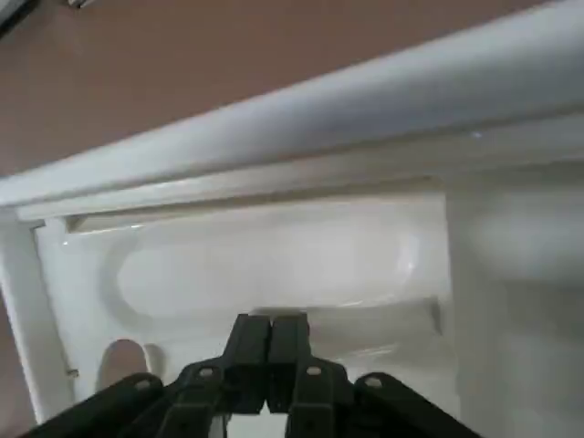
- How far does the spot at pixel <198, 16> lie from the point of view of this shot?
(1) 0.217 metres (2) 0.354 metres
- 2
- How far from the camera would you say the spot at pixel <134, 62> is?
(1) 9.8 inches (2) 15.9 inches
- 2
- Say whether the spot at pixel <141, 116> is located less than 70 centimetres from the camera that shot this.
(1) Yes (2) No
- 1
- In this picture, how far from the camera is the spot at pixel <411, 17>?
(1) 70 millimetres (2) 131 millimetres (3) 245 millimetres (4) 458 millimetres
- 3
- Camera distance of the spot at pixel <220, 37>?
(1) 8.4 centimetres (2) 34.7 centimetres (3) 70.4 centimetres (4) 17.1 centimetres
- 2
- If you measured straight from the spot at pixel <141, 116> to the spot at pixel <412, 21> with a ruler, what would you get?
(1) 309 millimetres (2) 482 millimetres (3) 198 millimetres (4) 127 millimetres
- 1
